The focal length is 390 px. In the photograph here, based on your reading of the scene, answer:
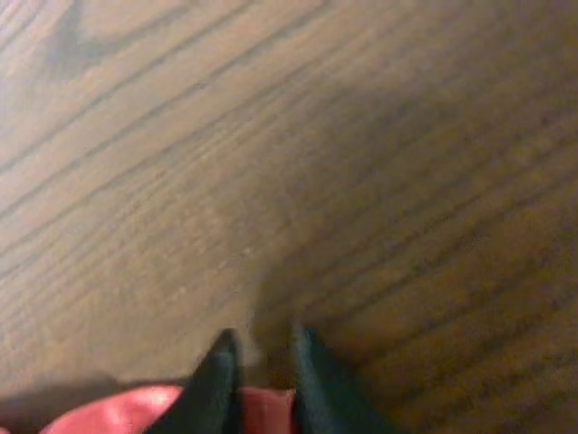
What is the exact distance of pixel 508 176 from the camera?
0.282 ft

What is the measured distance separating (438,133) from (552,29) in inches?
1.18

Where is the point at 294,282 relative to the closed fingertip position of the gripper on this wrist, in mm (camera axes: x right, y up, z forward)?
(8, 17, 10)

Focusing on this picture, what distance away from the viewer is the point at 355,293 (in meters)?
0.097

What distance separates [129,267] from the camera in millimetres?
132

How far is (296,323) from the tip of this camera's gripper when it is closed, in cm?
1.3

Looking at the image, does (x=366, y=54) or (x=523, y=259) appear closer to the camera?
(x=523, y=259)

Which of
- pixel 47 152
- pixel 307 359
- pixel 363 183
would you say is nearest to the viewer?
pixel 307 359

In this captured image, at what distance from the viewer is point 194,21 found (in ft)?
0.432

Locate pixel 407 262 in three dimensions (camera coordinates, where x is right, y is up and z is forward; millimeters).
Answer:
(27, -10, 93)

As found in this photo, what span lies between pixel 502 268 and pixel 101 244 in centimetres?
12.6

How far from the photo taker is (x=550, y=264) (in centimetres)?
8.1

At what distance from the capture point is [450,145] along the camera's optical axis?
0.092 m

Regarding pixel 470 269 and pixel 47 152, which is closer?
pixel 470 269

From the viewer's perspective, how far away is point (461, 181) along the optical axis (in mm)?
90

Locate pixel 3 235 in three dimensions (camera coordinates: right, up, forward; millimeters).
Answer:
(-130, -9, 169)

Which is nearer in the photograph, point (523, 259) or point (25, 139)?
point (523, 259)

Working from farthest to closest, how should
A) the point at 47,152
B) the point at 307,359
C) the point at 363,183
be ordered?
the point at 47,152 → the point at 363,183 → the point at 307,359

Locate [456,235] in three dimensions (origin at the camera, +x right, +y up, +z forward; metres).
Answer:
(0.037, -0.004, 0.089)

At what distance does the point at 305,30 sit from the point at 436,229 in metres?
0.067

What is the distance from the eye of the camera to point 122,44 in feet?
0.484

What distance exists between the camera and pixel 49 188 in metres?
0.157

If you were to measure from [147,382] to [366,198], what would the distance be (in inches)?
3.53

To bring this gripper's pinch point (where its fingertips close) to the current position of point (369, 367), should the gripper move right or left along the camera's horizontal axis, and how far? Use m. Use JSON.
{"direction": "right", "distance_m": 0.025}

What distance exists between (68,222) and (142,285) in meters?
0.049

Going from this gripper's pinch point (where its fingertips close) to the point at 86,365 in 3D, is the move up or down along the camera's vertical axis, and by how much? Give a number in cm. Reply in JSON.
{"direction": "down", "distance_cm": 1.9}

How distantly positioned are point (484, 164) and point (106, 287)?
0.123m
